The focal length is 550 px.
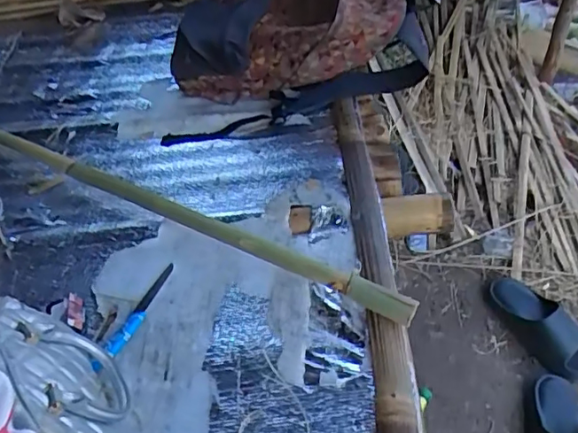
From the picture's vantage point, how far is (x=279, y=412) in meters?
0.584

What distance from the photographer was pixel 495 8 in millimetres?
2209

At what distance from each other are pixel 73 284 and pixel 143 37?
66.5 cm

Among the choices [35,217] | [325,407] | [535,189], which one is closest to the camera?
[325,407]

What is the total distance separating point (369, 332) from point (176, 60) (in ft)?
2.203

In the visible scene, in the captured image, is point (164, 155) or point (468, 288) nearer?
point (164, 155)

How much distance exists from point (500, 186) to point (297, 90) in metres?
0.766

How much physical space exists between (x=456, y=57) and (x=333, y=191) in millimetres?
1215

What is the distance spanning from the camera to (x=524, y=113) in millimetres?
1678

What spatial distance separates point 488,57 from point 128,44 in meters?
1.306

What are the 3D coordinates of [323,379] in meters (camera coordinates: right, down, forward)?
(0.038, 0.179, 0.604)

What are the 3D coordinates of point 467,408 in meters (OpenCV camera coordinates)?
(0.363, 0.390, 1.099)

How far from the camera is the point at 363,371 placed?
1.971 ft

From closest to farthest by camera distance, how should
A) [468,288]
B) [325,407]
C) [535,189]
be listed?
1. [325,407]
2. [468,288]
3. [535,189]

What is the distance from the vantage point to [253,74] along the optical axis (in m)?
0.978

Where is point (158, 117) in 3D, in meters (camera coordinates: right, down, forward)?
(-0.236, -0.181, 1.026)

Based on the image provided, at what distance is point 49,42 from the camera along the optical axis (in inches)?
49.73

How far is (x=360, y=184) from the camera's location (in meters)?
0.840

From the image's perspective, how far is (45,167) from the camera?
3.122ft

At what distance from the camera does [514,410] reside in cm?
106.9

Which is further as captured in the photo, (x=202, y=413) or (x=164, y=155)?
(x=164, y=155)

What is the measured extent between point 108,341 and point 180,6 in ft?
2.759

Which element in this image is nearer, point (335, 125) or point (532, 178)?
point (335, 125)
